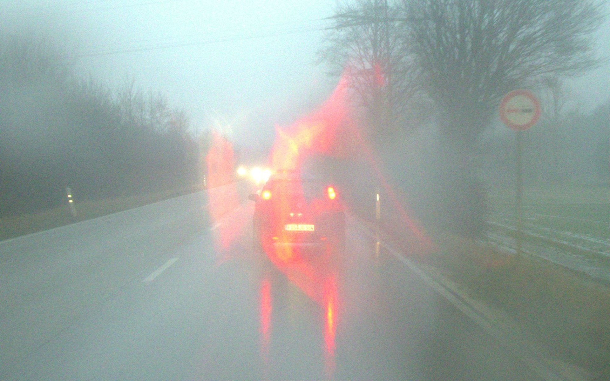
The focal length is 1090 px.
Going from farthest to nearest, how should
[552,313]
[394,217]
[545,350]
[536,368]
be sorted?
[394,217], [552,313], [545,350], [536,368]

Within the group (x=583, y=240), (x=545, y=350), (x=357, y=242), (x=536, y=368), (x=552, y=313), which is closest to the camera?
(x=536, y=368)

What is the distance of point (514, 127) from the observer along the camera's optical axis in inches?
606

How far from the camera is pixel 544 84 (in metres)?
15.4

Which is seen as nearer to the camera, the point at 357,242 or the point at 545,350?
the point at 545,350

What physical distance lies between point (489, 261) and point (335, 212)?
2.69 metres

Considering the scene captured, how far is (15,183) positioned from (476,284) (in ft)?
103

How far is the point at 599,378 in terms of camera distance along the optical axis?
27.4 ft

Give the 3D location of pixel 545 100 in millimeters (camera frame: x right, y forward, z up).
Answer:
(3412, 15350, 1213)

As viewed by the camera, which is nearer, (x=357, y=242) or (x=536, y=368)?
(x=536, y=368)

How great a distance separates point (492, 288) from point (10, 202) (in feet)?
87.4

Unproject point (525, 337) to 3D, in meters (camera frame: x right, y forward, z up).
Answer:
(2.09, 10.22, -1.41)

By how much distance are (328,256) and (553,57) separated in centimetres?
529

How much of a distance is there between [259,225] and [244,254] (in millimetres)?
550

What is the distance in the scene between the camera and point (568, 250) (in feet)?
50.6

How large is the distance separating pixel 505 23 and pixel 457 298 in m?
4.26

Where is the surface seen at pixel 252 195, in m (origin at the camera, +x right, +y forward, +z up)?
(-0.85, 18.50, -0.15)

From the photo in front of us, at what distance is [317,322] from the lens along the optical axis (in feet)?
59.9

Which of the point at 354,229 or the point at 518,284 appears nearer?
the point at 518,284

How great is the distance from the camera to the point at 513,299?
13.0 meters

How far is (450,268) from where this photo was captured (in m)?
15.6

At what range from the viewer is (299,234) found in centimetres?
1827

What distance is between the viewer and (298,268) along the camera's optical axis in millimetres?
18208
